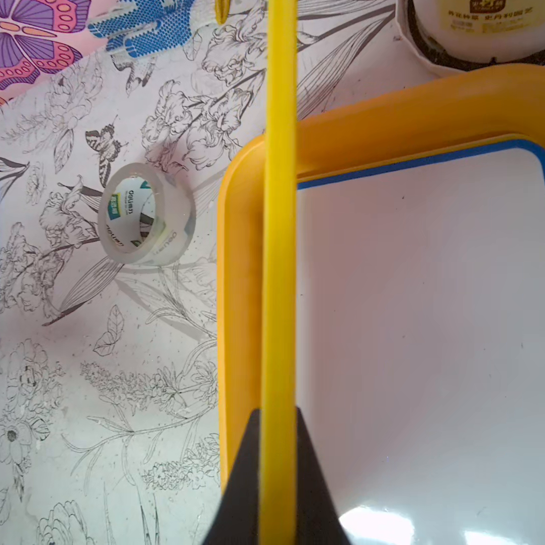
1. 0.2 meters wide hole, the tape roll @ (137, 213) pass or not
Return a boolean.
true
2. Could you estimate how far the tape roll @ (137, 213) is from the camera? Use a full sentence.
In camera coordinates, the tape roll @ (137, 213) has a depth of 16.6 inches.
